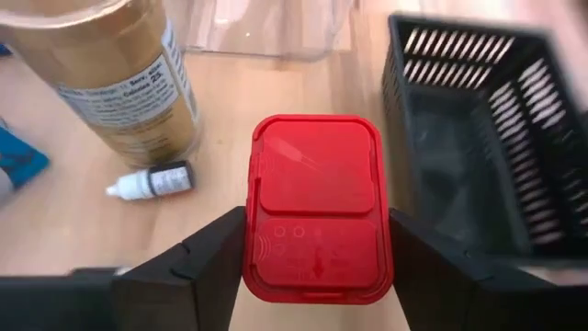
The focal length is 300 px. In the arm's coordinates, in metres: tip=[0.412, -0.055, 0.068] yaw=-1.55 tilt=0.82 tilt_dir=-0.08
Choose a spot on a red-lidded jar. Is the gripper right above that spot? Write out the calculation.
Red-lidded jar: at (317, 211)
Where the gripper would land: (320, 217)
Gap right in the picture ≈ -0.003 m
Gap up in the picture ≈ -0.002 m
Picture right, in the arm's axes = (cos(yaw), sin(yaw)) = (cos(-1.55), sin(-1.55)) = (0.021, -1.000)
Picture up, in the arm's axes = (-sin(yaw), cos(yaw)) = (1.000, 0.021)
Move = gap right × picture right + gap up × picture up = -0.003 × (0.021, -1.000) + (-0.002) × (1.000, 0.021) = (-0.002, 0.003) m
Target = tip + move = (0.412, -0.055) + (-0.002, 0.003) = (0.410, -0.052) m
Length of the move = √((-0.002)² + 0.003²) = 0.004 m
Lined up (within 0.02 m)? 0.004 < 0.02, so yes
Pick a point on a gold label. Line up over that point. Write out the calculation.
Gold label: at (120, 84)
Where the gripper would land: (320, 217)
Gap right in the picture ≈ -0.079 m
Gap up in the picture ≈ 0.049 m
Picture right, in the arm's axes = (cos(yaw), sin(yaw)) = (cos(-1.55), sin(-1.55)) = (0.021, -1.000)
Picture up, in the arm's axes = (-sin(yaw), cos(yaw)) = (1.000, 0.021)
Move = gap right × picture right + gap up × picture up = -0.079 × (0.021, -1.000) + 0.049 × (1.000, 0.021) = (0.047, 0.080) m
Target = tip + move = (0.412, -0.055) + (0.047, 0.080) = (0.459, 0.025) m
Length of the move = √(0.047² + 0.080²) = 0.093 m
Lined up to begin with (within 0.02 m)? 0.093 ≥ 0.02, so no
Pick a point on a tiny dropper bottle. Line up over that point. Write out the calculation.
Tiny dropper bottle: at (152, 179)
Where the gripper would land: (320, 217)
Gap right in the picture ≈ -0.084 m
Gap up in the picture ≈ 0.037 m
Picture right, in the arm's axes = (cos(yaw), sin(yaw)) = (cos(-1.55), sin(-1.55)) = (0.021, -1.000)
Picture up, in the arm's axes = (-sin(yaw), cos(yaw)) = (1.000, 0.021)
Move = gap right × picture right + gap up × picture up = -0.084 × (0.021, -1.000) + 0.037 × (1.000, 0.021) = (0.035, 0.085) m
Target = tip + move = (0.412, -0.055) + (0.035, 0.085) = (0.447, 0.030) m
Length of the move = √(0.035² + 0.085²) = 0.092 m
Lined up to begin with (within 0.02 m)? 0.092 ≥ 0.02, so no
